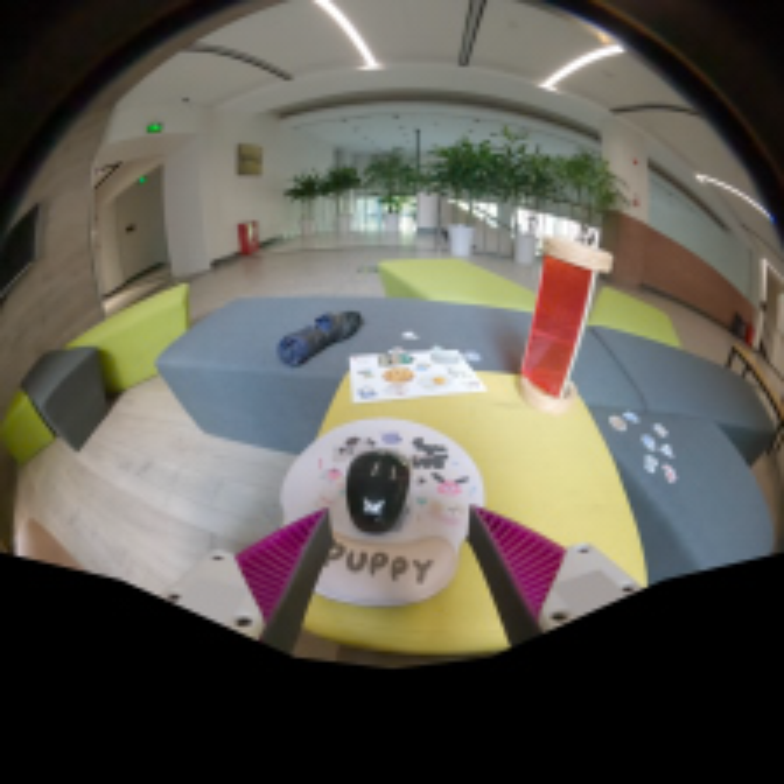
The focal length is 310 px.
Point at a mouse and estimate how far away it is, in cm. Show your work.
Pixel: (376, 484)
Edges: (348, 490), (407, 490)
Apparent size = 407 - 348 = 59 px
Physical size ≈ 5.6 cm
Distance from the camera = focal length × physical size / apparent size = 310 × 5.6 / 59 = 29.4 cm
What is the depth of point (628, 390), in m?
0.568
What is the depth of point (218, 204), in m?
3.522
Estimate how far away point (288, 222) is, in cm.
553.9
